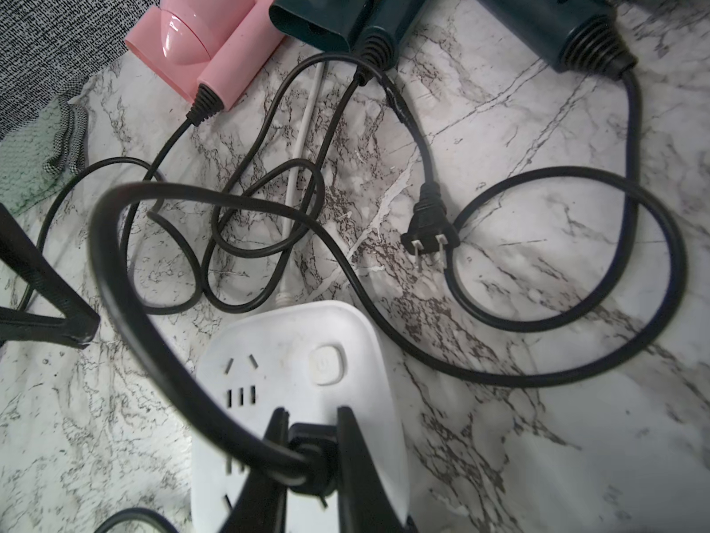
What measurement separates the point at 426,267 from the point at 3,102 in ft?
2.054

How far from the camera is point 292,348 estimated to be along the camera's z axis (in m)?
0.136

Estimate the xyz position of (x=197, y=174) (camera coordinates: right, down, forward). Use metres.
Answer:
(-0.136, -0.074, 0.239)

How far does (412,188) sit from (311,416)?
0.447 ft

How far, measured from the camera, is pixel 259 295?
18.2cm

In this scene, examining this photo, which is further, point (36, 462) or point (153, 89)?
point (153, 89)

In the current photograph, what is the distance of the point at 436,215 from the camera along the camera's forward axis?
16.3 centimetres

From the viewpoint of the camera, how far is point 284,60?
0.264 m

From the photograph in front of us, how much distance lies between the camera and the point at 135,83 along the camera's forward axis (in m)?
0.311

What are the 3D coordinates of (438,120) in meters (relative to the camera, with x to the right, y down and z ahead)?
(0.054, -0.091, 0.206)

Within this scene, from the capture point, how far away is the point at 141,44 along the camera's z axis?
0.231 m

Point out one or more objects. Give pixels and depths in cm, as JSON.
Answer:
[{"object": "socket block", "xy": [293, 341], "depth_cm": 13.7}, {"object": "black plug", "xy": [313, 455], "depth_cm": 8.1}]

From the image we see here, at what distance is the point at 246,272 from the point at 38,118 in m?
0.379

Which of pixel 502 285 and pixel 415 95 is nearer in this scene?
pixel 502 285

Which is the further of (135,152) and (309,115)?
(135,152)

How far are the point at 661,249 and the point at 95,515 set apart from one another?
0.327 meters

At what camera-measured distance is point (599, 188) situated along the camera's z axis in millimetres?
172

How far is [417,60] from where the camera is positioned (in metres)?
0.228
